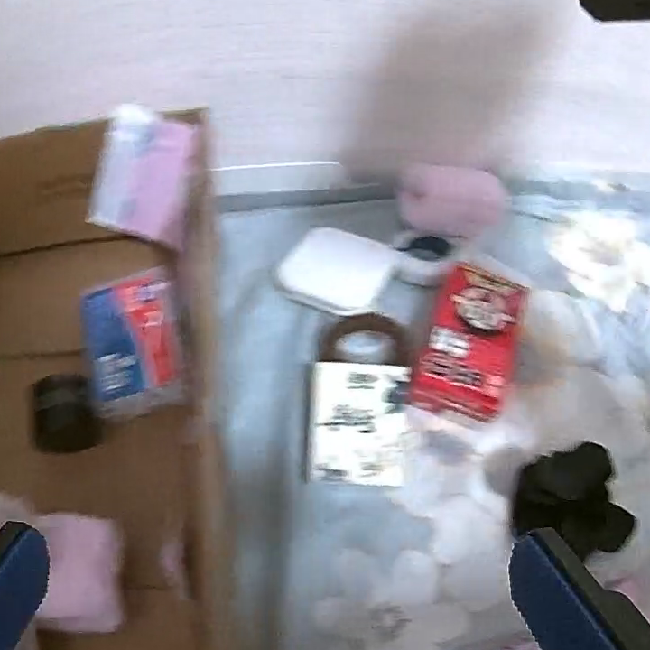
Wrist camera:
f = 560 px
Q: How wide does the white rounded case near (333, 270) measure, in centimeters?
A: 6.8 cm
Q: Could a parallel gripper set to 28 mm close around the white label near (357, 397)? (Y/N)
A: N
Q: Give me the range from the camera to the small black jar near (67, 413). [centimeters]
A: 28.8 cm
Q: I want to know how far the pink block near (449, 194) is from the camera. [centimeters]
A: 33.9 cm
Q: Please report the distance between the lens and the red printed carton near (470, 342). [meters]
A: 0.309 m
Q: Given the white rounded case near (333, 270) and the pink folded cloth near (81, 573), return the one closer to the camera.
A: the pink folded cloth
